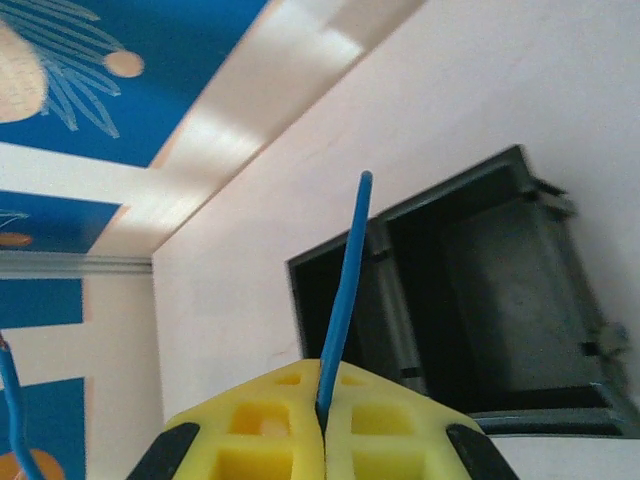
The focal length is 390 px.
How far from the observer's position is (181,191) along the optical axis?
26.54 inches

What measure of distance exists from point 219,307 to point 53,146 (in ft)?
1.081

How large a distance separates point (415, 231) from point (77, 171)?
0.494 m

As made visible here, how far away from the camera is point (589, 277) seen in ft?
0.896

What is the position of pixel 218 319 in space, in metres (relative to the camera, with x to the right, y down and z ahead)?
(-0.166, 0.132, 0.654)

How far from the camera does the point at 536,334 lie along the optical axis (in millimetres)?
293

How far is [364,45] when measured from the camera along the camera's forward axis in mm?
442

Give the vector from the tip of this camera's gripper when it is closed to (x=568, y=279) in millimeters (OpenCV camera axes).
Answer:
(137, -12, 122)

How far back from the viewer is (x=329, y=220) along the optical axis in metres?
0.473

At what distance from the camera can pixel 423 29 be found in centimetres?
39.0

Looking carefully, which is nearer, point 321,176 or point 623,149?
point 623,149

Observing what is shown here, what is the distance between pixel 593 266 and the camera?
27.2 cm

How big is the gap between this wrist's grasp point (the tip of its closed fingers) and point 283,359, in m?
0.446

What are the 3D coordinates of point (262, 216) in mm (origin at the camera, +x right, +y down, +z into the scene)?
(-81, -34, 578)

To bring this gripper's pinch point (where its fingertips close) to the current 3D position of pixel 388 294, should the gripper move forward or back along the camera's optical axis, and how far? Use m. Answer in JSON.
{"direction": "forward", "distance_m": 0.210}

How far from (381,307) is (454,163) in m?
0.157

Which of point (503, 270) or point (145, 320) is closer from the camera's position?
point (503, 270)

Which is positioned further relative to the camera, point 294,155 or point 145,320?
point 145,320

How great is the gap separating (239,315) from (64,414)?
0.446 meters

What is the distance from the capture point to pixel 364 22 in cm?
41.3

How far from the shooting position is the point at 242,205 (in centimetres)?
62.3

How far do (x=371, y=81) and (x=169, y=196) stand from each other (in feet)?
1.355

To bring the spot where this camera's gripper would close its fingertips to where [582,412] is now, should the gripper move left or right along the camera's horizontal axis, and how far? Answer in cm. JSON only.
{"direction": "right", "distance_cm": 15.8}

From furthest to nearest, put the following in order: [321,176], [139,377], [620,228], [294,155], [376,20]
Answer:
[139,377] → [294,155] → [321,176] → [376,20] → [620,228]

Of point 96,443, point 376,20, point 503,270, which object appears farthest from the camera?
point 96,443

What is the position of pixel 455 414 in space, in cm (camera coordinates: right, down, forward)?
(2.4, 3.0, 6.7)

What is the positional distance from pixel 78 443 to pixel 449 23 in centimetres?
91.1
